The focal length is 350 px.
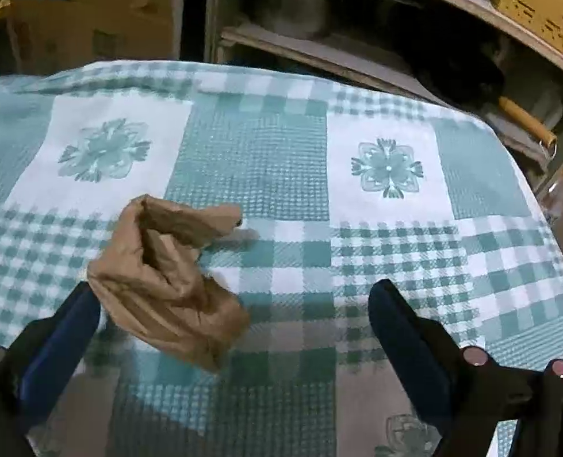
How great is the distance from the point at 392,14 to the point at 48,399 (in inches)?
33.73

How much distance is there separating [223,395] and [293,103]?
16.6 centimetres

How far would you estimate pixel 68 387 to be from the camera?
0.101m

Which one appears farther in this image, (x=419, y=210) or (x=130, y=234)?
(x=419, y=210)

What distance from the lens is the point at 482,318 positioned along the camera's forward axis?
155 millimetres

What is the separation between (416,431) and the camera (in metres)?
0.119

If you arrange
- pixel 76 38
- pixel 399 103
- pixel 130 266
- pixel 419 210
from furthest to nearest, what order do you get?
1. pixel 76 38
2. pixel 399 103
3. pixel 419 210
4. pixel 130 266

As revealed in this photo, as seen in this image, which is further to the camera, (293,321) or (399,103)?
(399,103)

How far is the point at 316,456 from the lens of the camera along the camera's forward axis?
0.110 m

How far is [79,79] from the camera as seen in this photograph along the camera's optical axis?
0.165 m

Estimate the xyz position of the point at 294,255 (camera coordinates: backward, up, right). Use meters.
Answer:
(-0.157, -0.012, 0.006)

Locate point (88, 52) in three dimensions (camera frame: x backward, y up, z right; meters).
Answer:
(-0.449, 0.276, -0.303)

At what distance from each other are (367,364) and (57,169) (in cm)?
17.1

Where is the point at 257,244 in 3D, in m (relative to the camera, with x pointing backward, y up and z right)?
(-0.156, -0.007, -0.010)

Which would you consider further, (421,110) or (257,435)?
(421,110)

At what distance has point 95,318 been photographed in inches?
4.06

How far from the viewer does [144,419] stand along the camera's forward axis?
0.104m

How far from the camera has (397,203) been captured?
0.188m

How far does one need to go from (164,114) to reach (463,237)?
0.182 meters

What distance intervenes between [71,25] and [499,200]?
595 mm

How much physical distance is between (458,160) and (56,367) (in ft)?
0.808

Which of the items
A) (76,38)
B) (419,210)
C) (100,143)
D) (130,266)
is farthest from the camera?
(76,38)

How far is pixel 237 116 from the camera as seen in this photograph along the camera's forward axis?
0.631 feet
